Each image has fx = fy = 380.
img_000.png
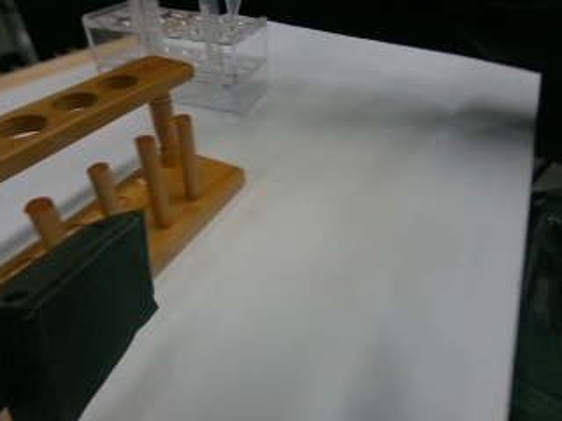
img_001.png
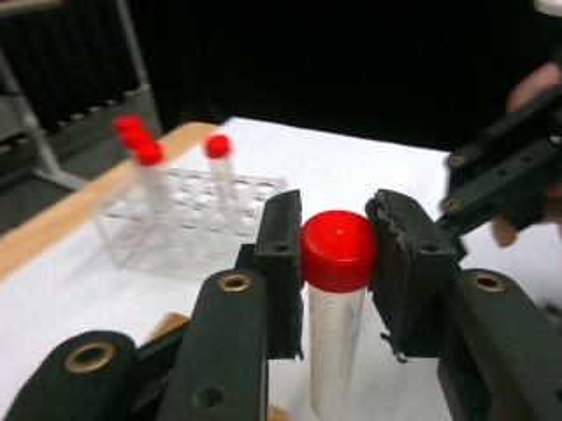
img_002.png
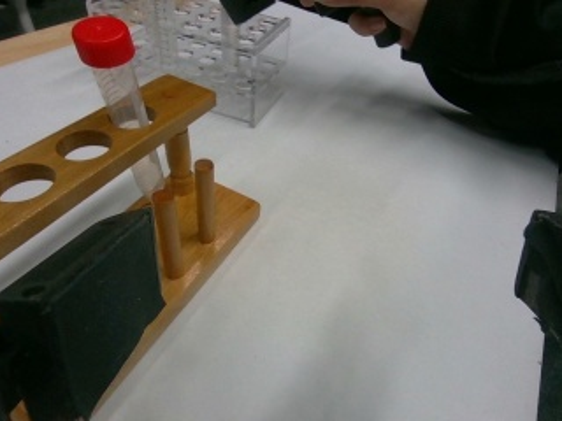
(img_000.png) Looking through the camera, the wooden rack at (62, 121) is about 18.1 centimeters away.
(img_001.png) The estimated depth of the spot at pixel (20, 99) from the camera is 151.5 centimeters.
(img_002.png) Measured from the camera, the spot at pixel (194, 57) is 32.2 centimeters away.
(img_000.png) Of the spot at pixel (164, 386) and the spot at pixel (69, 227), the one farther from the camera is the spot at pixel (69, 227).
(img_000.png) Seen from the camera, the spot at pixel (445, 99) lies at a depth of 41.4 centimeters.
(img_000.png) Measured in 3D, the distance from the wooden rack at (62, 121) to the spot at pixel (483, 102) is 40.3 centimeters.
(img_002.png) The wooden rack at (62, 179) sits 15.5 centimeters from the camera.
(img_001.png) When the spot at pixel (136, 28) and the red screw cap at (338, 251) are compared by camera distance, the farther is the spot at pixel (136, 28).
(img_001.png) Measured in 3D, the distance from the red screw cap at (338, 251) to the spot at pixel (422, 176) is 42.0 centimeters.
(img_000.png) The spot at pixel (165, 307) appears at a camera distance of 20.5 centimeters.
